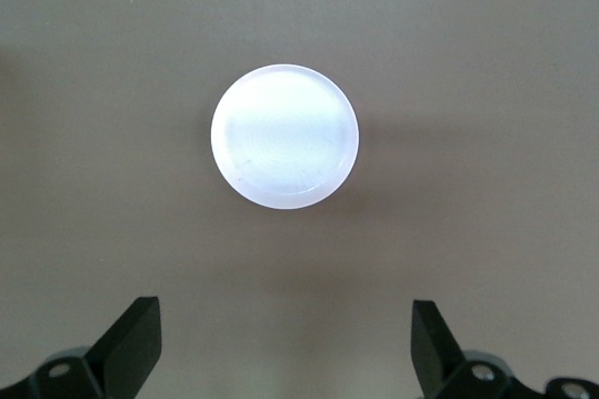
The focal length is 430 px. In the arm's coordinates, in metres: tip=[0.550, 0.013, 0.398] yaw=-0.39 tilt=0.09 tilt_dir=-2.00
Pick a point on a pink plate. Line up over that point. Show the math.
Pink plate: at (285, 137)
Where the gripper would land: (307, 138)
Error right in the image ≈ -0.029 m
Error up in the image ≈ 0.002 m
Image right, in the arm's axes = (cos(yaw), sin(yaw)) = (cos(-0.39), sin(-0.39)) = (0.925, -0.380)
Image up, in the arm's axes = (-sin(yaw), cos(yaw)) = (0.380, 0.925)
Move = error right · image right + error up · image up = -0.029 · (0.925, -0.380) + 0.002 · (0.380, 0.925) = (-0.026, 0.013) m
Target = tip + move = (0.550, 0.013) + (-0.026, 0.013) = (0.524, 0.026) m
Length of the move = √((-0.026)² + 0.013²) = 0.029 m
Lined up before moving (within 0.02 m)? 0.029 ≥ 0.02, so no
